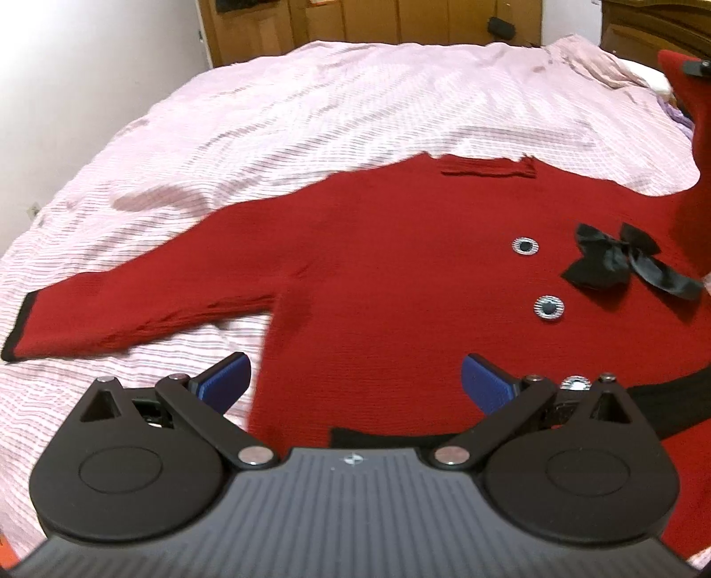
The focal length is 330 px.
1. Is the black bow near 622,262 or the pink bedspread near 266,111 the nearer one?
the black bow
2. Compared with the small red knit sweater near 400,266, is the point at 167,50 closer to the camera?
no
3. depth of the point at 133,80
64.7 in
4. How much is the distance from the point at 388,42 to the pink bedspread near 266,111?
83.8 in
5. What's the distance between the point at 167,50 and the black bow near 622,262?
123.1 in
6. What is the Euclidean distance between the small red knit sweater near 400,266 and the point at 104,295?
11.7 in
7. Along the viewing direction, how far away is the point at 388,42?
80.8 in
